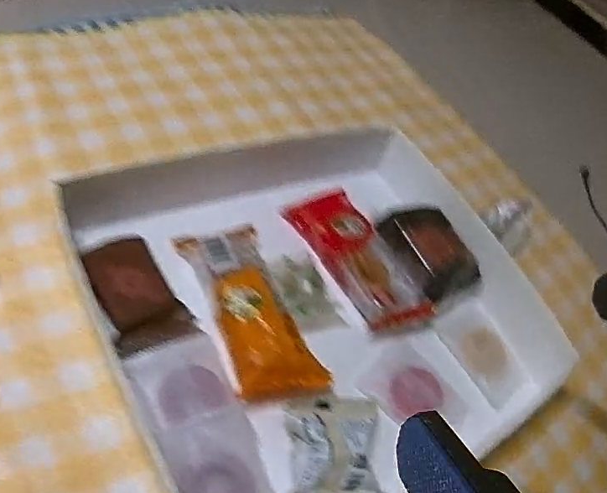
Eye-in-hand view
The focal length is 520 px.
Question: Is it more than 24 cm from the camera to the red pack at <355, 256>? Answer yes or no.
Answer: yes

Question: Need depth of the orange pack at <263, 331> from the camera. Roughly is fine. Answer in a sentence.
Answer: Looking through the camera, the orange pack at <263, 331> is about 34 cm away.

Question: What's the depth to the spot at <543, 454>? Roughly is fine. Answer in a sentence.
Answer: The range from the camera to the spot at <543, 454> is 37 cm.

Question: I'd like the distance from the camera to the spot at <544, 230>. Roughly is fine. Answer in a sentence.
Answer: In camera coordinates, the spot at <544, 230> has a depth of 56 cm.

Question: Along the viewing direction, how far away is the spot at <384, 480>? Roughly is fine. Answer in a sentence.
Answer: From the viewpoint of this photo, the spot at <384, 480> is 32 cm away.

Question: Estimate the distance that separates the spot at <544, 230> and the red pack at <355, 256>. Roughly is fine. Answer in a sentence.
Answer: The spot at <544, 230> and the red pack at <355, 256> are 28 cm apart.

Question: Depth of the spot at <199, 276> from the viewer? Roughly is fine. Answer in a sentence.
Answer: In this image, the depth of the spot at <199, 276> is roughly 37 cm.

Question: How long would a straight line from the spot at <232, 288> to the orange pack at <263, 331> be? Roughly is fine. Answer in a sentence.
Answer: Measured point to point, the spot at <232, 288> and the orange pack at <263, 331> are 4 cm apart.

